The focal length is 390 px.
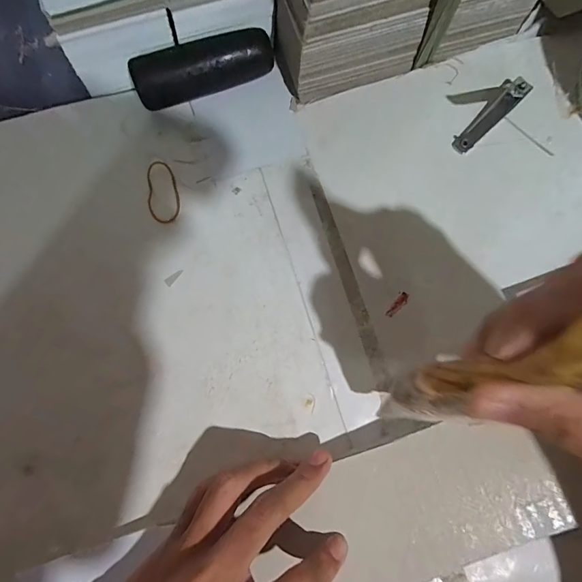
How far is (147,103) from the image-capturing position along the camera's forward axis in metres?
0.291

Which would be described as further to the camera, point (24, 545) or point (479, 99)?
point (479, 99)

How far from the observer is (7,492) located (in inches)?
10.07

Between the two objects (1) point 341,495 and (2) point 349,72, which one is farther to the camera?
(2) point 349,72

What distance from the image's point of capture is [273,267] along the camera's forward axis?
0.285m

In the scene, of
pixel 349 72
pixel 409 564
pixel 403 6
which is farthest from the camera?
pixel 349 72

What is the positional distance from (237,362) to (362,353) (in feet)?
0.286

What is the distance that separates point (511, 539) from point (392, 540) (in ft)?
0.218

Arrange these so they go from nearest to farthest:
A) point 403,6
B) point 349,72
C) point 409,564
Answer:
point 409,564 → point 403,6 → point 349,72

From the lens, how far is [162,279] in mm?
282

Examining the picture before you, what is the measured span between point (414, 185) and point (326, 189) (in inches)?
2.64

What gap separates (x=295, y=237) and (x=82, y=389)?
7.29 inches

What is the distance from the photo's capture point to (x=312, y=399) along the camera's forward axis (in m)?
0.265

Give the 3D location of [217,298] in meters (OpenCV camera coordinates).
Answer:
(-0.053, 0.005, 0.281)

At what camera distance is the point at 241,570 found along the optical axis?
195 mm

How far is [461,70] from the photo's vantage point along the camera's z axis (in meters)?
0.311

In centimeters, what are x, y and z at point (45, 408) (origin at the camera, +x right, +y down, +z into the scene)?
(-17.1, 8.2, 27.1)

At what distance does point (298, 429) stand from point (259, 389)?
3.8 centimetres

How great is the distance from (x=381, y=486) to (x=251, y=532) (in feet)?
0.279

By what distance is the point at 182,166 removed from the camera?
11.88 inches

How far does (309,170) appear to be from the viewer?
29.7cm

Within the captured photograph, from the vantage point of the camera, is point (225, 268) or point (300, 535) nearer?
point (300, 535)

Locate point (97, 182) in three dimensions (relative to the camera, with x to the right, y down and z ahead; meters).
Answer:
(-0.146, -0.082, 0.294)
